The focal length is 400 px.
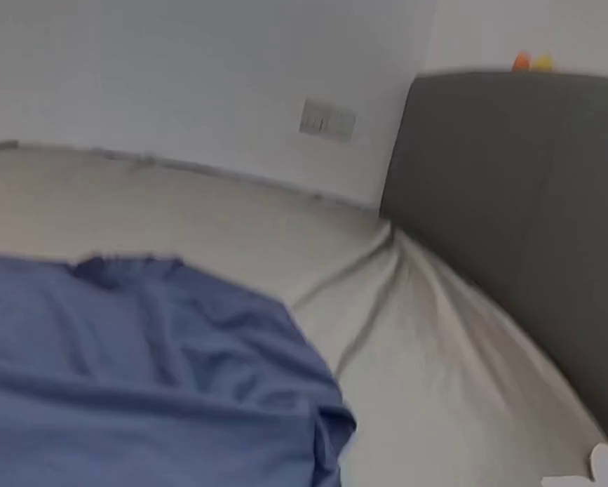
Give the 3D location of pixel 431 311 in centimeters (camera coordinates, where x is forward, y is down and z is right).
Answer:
(63.0, 10.1, 21.0)

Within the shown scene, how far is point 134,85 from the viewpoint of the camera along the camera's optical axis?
1.161 m

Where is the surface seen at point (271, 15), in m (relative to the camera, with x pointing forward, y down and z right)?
(1.177, -0.735, -0.059)

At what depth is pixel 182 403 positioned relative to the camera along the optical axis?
0.262m

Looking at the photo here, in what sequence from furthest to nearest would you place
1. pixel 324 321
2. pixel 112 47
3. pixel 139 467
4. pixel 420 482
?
1. pixel 112 47
2. pixel 324 321
3. pixel 420 482
4. pixel 139 467

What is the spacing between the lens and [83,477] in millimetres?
186

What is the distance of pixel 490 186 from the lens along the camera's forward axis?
841mm

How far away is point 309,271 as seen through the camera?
24.77 inches

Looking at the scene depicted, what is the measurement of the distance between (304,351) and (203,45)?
111.9cm

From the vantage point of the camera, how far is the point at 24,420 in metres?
0.203

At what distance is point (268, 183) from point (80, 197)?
2.116 feet

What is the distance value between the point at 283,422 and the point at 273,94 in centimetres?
116.5

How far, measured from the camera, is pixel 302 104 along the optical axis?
129.3 centimetres

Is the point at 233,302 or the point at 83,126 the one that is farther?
the point at 83,126

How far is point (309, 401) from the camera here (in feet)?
1.015

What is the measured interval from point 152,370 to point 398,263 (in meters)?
0.616

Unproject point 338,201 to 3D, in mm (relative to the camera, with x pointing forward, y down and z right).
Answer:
(1298, -137, 113)

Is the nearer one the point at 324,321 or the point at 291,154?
the point at 324,321

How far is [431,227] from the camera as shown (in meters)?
1.049

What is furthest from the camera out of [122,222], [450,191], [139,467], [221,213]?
[450,191]

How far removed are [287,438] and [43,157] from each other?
110.2 cm

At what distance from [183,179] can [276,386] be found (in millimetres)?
809

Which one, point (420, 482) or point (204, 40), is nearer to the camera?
point (420, 482)
